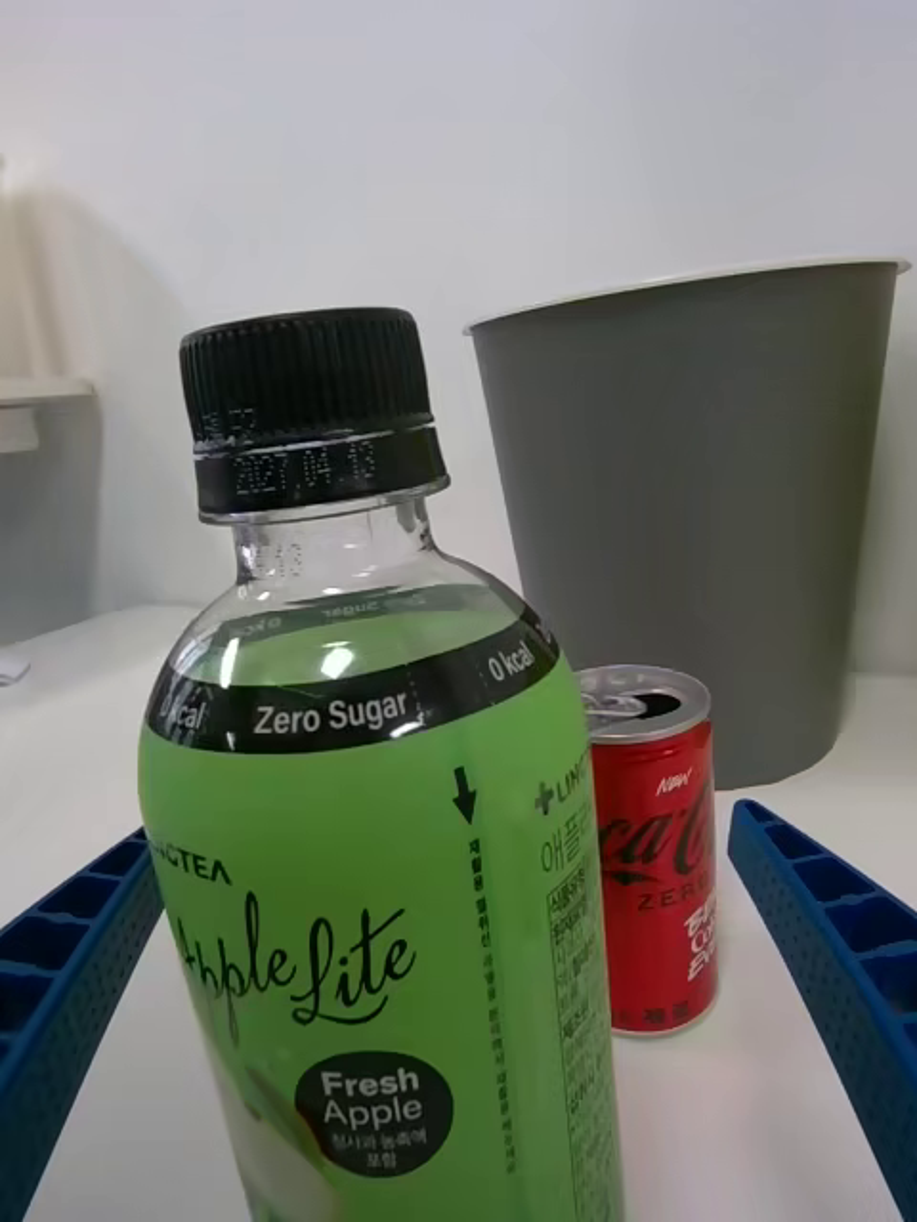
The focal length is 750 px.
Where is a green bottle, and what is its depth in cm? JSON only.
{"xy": [384, 900], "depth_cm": 8.2}
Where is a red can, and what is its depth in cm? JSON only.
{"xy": [650, 848], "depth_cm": 20.7}
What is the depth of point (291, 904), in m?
0.082
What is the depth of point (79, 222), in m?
0.657
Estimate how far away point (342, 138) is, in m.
0.510
